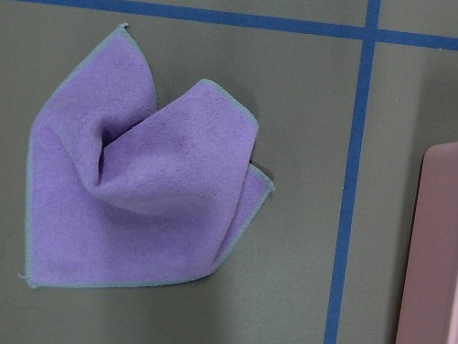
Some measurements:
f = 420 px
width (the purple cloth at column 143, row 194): 7.2 in
